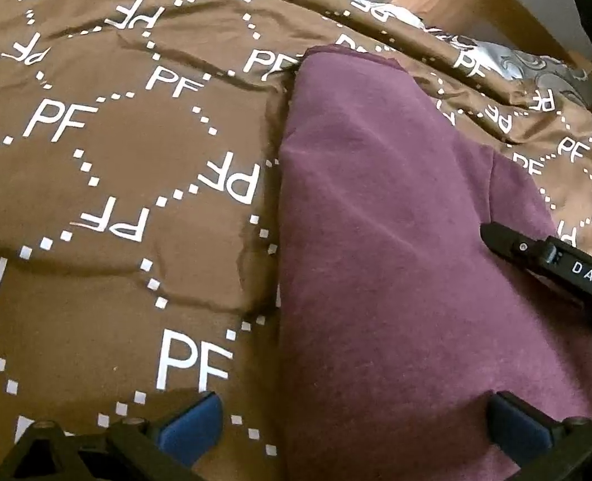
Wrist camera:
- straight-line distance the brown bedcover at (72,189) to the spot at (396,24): 0.281 m.
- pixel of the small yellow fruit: Not in view.
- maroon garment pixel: (396,244)
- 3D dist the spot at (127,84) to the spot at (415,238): 0.173 m.
